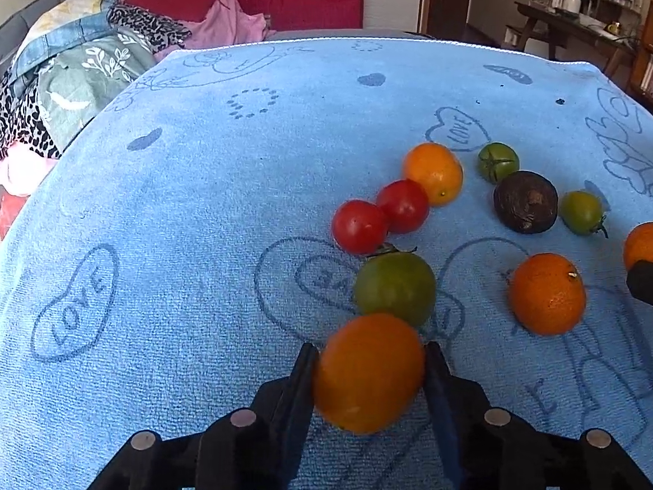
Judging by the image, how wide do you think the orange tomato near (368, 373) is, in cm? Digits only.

3.3

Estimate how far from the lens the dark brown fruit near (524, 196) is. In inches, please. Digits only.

7.2

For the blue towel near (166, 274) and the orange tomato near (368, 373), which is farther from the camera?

blue towel

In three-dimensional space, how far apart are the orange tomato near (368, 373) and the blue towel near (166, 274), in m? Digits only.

0.121

